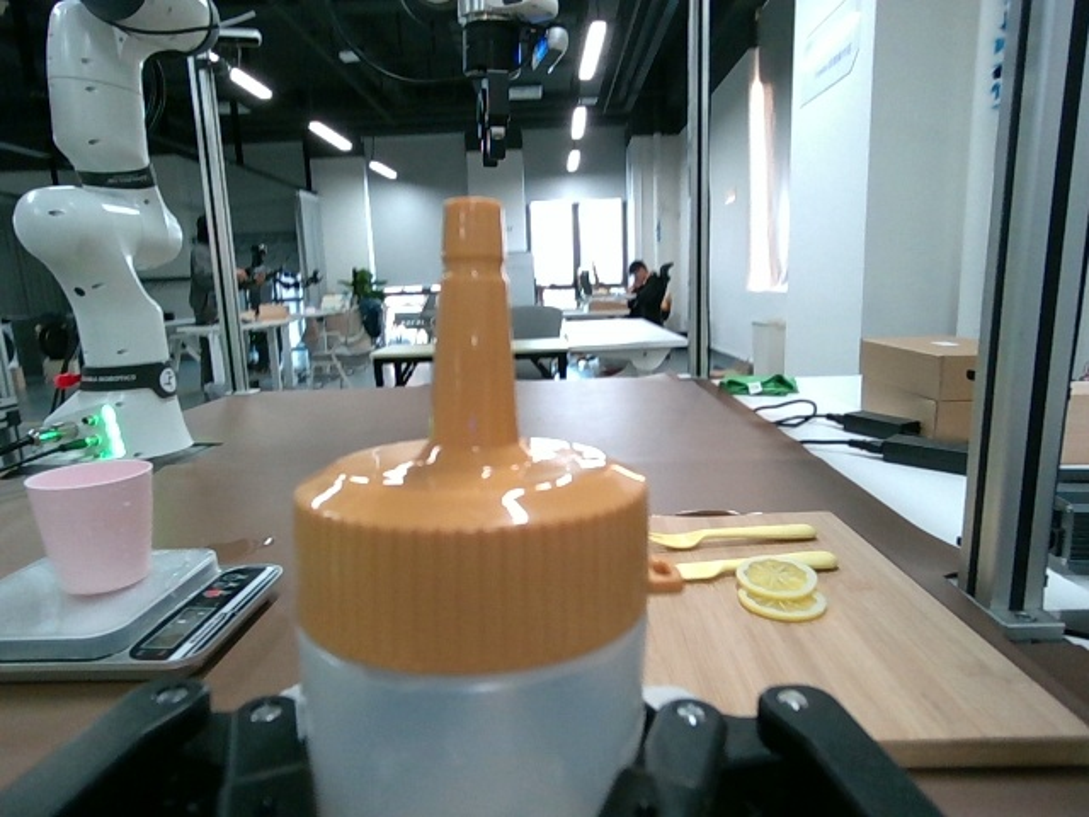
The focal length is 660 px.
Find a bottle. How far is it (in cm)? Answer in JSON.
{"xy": [470, 579], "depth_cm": 7.7}
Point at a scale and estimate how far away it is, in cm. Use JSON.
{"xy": [119, 611], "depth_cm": 44.1}
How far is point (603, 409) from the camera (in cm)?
129.1
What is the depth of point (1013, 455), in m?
0.439
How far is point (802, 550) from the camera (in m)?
0.549
